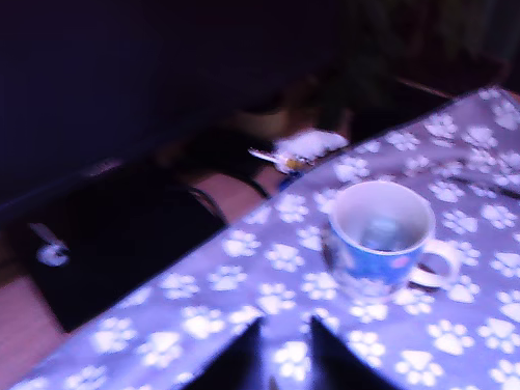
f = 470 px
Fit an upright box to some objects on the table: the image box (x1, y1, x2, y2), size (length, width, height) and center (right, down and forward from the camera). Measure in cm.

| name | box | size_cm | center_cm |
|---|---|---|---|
| blue and white mug | [326, 180, 461, 301] | [9.8, 8.7, 7.8] | [10.6, 4.8, 40.2] |

